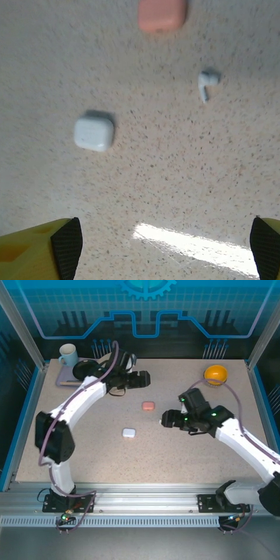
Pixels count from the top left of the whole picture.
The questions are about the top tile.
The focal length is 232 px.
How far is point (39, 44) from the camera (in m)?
0.37
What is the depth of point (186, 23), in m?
0.27
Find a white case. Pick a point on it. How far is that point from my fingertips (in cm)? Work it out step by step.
Where the fingertips would meet: pixel (165, 230), depth ≈ 9.3 cm
White case: pixel (94, 133), depth ≈ 29.7 cm
Ahead = object depth − fingertip depth = 29.7 − 9.3 = 20.4 cm
Right of the fingertips ≈ -8.8 cm
Down from the fingertips ≈ -4.9 cm
Straight-line distance = √(ahead² + right² + down²) = √(20.4² + (-8.8)² + (-4.9)²) = 22.8 cm
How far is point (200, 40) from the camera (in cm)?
26.1
